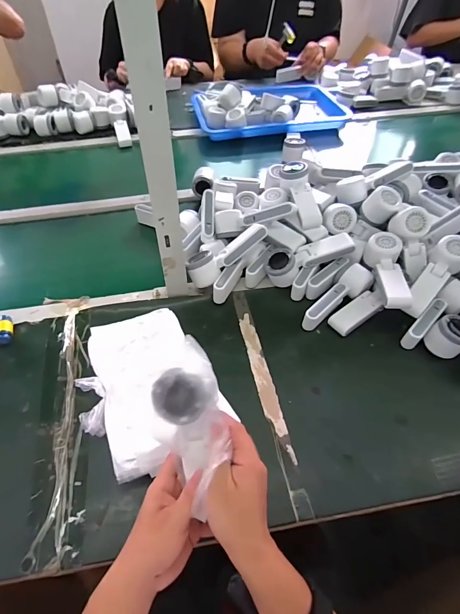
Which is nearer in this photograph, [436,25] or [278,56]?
[278,56]

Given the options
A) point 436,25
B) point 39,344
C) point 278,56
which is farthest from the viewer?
point 436,25

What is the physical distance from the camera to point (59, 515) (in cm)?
42.0

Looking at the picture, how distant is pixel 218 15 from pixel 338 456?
6.215 feet

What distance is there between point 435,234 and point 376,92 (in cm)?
88.9

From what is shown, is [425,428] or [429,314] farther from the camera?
[429,314]

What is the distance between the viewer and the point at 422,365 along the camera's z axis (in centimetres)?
60.0

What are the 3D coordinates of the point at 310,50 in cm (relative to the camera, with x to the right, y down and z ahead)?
(29.6, -95.5, 139.5)

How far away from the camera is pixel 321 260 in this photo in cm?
67.5

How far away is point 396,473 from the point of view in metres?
0.484

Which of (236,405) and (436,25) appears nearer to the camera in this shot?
(236,405)

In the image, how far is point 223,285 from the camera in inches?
24.95

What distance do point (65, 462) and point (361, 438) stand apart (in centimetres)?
43.2

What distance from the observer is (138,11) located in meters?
0.360

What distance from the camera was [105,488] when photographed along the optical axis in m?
0.442

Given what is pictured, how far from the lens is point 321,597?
0.310 metres

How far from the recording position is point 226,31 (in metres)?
1.659

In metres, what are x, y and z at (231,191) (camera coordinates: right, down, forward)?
(0.000, -0.268, 0.841)

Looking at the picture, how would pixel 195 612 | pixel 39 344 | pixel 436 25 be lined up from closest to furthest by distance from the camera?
pixel 195 612
pixel 39 344
pixel 436 25

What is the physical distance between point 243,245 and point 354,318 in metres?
0.241

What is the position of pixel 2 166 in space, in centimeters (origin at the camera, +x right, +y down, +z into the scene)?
(-107.2, -65.1, 160.7)

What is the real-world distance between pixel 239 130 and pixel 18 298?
147.2cm

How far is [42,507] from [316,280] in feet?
1.854
